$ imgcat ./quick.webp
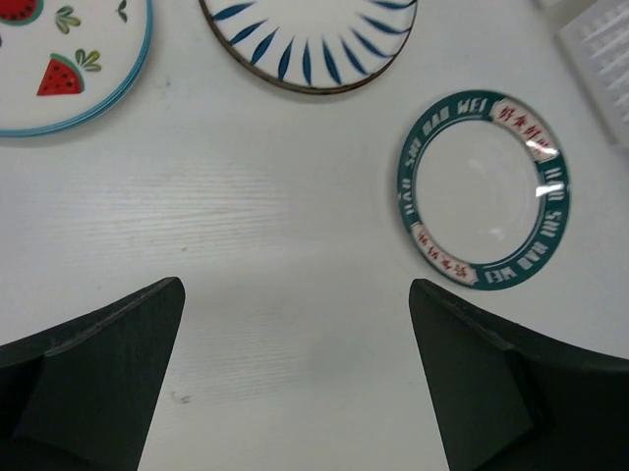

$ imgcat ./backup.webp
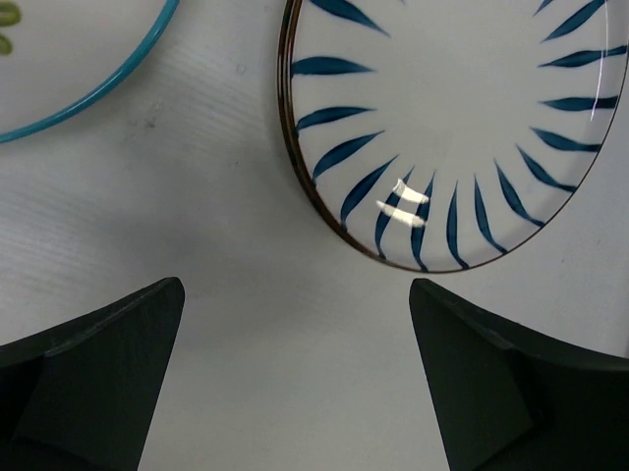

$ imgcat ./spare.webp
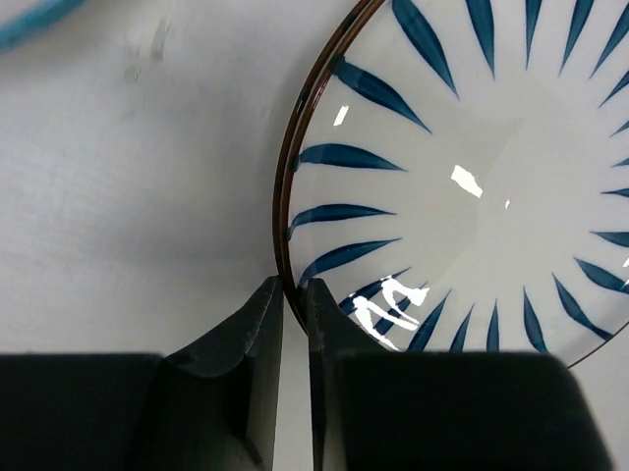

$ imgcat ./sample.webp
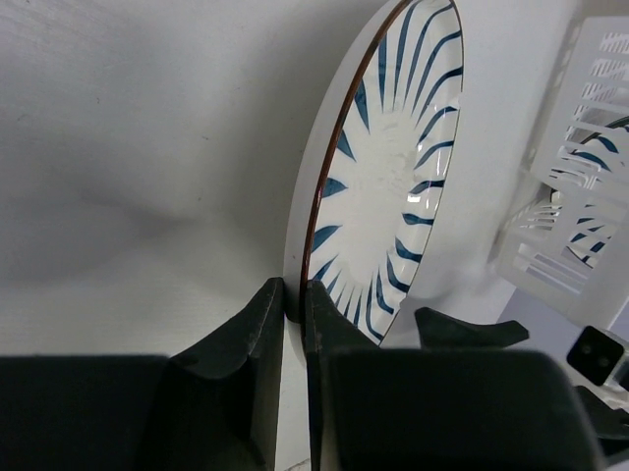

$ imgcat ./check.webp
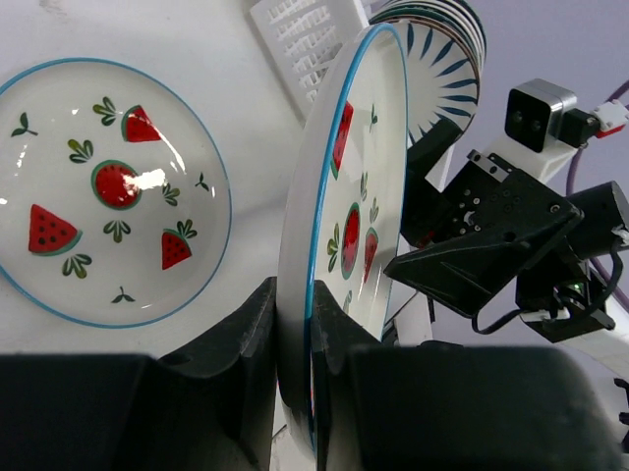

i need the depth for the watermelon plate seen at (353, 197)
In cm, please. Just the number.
22.4
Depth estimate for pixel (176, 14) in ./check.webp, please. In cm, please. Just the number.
36.4
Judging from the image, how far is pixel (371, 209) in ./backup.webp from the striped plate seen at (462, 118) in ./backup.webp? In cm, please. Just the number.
7.2
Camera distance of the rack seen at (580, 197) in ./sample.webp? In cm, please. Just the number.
37.7
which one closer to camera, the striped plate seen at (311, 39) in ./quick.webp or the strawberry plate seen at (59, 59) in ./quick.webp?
strawberry plate
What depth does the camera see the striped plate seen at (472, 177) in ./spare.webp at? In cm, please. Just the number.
15.7
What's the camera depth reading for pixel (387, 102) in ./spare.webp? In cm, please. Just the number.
13.7
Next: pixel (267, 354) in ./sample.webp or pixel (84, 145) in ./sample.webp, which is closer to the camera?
pixel (267, 354) in ./sample.webp
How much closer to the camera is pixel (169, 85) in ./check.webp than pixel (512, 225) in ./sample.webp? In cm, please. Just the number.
10.3
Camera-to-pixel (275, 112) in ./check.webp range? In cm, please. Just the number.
47.8
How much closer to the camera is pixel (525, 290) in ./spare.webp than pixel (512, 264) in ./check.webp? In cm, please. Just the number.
6.6
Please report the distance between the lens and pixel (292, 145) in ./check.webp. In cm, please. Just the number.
50.3
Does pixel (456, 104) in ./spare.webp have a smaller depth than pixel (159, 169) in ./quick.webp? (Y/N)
Y
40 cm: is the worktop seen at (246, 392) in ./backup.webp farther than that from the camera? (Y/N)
N
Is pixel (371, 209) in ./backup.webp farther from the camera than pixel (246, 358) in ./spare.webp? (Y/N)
Y
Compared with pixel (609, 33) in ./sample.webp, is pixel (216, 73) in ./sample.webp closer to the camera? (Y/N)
Y
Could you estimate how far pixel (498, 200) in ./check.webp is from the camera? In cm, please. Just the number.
28.0
